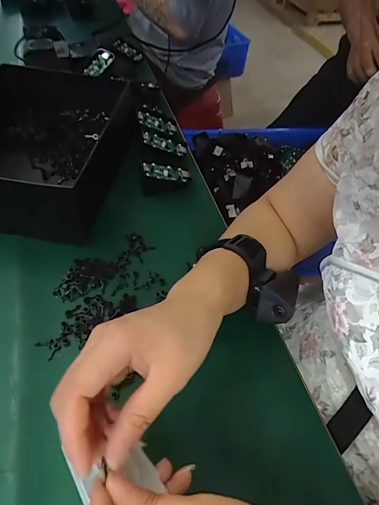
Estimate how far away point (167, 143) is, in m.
0.515
